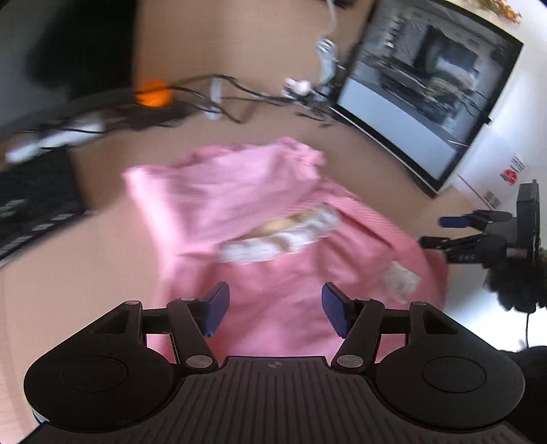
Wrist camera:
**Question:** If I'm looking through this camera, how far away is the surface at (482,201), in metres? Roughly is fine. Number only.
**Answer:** 0.50

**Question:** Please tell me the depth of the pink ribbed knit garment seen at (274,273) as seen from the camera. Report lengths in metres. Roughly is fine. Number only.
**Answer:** 0.25

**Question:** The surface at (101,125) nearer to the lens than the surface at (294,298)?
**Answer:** no

